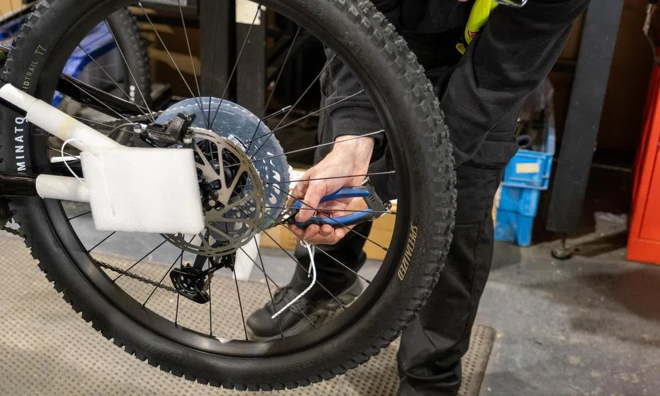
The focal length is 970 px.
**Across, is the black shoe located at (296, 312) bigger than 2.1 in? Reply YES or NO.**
YES

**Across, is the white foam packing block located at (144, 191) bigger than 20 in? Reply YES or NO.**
NO

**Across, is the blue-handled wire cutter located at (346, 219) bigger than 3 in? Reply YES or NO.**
NO

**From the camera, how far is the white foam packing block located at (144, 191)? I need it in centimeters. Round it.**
139 cm

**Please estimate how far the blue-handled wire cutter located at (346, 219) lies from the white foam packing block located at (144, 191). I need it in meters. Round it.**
0.33 m

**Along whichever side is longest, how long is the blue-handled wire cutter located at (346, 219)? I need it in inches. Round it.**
7 in

